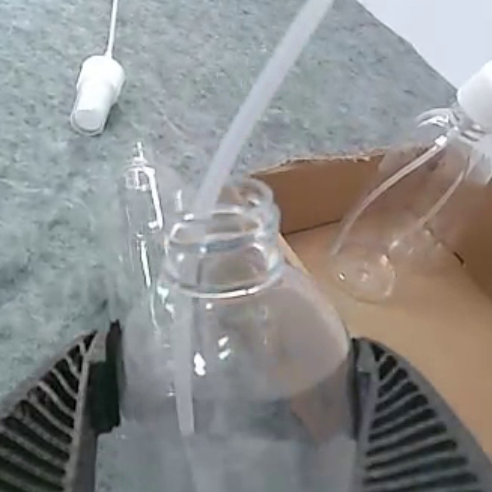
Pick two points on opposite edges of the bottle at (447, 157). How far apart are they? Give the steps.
True size: about 3.7 cm
Edges: (410, 133), (486, 182)
Size in pixels = sqrt((486 - 410)^2 + (182 - 133)^2) = 90 px
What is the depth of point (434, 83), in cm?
51.2
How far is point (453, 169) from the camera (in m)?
0.278
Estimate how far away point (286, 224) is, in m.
0.335
